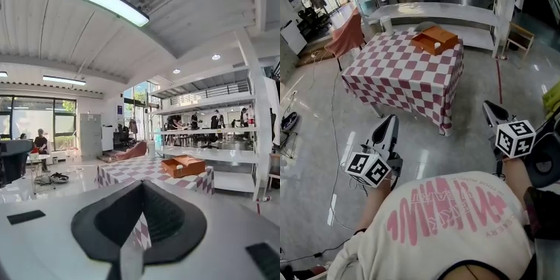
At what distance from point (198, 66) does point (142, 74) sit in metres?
5.569

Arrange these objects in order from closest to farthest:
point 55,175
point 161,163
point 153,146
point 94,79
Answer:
point 161,163 → point 153,146 → point 55,175 → point 94,79

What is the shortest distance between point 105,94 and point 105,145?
236.9 cm

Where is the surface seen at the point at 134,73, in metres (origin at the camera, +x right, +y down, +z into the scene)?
(-0.176, -2.122, 3.138)

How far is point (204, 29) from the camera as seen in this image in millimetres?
1279

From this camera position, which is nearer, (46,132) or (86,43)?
(86,43)

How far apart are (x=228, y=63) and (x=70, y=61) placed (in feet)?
26.602

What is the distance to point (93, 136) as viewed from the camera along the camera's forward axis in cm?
443.6

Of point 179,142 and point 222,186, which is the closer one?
point 222,186

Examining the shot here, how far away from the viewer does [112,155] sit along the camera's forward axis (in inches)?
166.01

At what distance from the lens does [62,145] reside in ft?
13.826

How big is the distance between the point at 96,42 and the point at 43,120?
372.1 cm

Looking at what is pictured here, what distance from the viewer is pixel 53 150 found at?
3.920 m

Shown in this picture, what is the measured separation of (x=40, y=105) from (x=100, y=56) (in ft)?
10.954

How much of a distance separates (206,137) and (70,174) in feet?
13.497

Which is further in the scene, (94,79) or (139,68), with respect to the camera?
(94,79)

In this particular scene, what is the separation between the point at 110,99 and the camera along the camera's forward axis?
17.146 feet

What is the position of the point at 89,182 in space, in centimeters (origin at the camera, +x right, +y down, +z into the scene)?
(-114.1, 98.3, 236.4)

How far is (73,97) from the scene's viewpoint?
4.259 metres

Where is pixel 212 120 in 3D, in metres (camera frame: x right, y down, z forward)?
(2.227, -0.562, 2.975)

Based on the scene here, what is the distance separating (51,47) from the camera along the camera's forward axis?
1493 millimetres

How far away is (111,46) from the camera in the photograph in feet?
6.079

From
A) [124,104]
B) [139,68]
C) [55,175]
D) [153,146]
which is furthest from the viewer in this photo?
[124,104]
